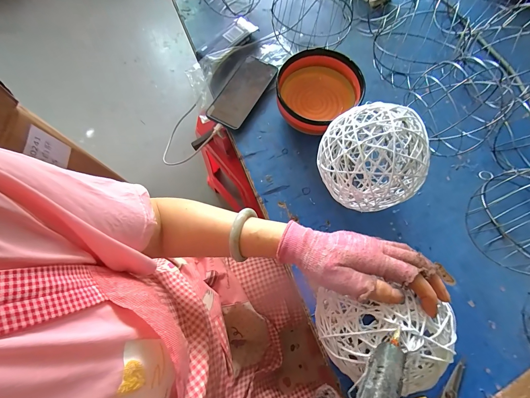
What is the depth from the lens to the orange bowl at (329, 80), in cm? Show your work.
Edge pixels: (275, 91), (365, 91)
Real span parallel to the image plane ≈ 16.6 cm
Span in pixels = 365 - 275 = 90 px
Focal length ≈ 270 px
Depth = focal length × real span / span in pixels = 270 × 16.6 / 90 = 49.8 cm
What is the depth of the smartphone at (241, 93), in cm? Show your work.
Edge pixels: (263, 61), (220, 123)
Real span parallel to the image plane ≈ 15.0 cm
Span in pixels = √((263 - 220)² + (123 - 61)²) = 75 px
Depth = focal length × real span / span in pixels = 270 × 15.0 / 75 = 54.0 cm
